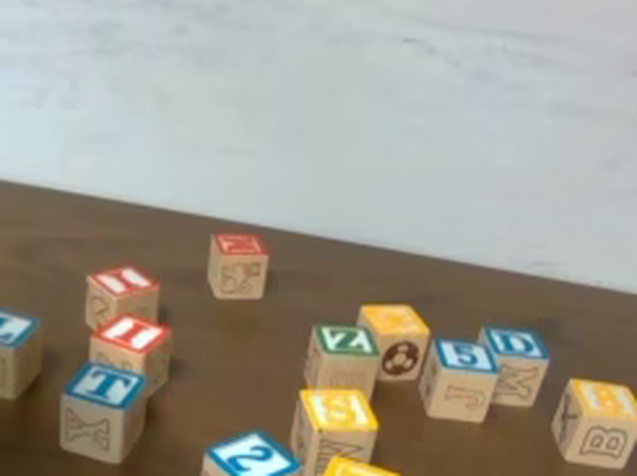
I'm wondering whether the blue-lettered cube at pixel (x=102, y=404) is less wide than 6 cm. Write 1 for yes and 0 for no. 1
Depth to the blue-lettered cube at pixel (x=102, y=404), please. 360 mm
